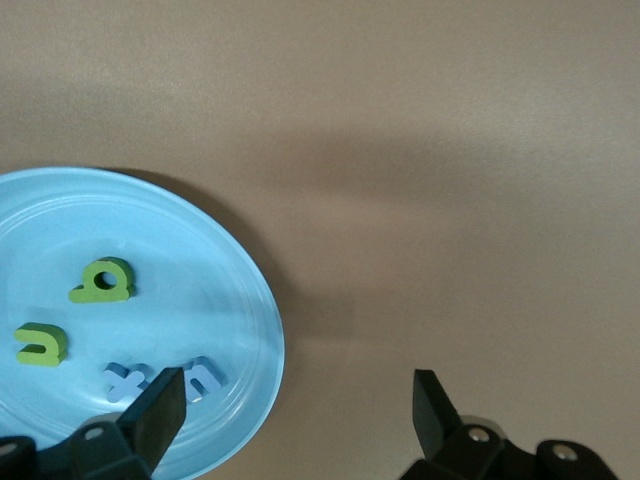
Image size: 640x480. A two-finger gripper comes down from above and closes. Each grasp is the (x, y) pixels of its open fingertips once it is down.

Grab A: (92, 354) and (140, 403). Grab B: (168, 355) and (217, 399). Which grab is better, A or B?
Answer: A

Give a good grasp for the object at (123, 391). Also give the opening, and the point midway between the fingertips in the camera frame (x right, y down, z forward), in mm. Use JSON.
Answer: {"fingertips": [[80, 375], [175, 377]], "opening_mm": 56, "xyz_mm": [-119, 81, 235]}

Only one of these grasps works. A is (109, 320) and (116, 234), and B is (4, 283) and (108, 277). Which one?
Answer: A

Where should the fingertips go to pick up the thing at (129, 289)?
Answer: [[95, 238], [109, 313]]

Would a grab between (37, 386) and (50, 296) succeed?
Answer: Yes

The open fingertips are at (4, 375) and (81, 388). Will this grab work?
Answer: No

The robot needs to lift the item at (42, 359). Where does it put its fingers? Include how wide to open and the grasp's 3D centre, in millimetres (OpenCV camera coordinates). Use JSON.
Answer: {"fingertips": [[0, 338], [86, 347]], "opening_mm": 46, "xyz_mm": [-162, 57, 224]}

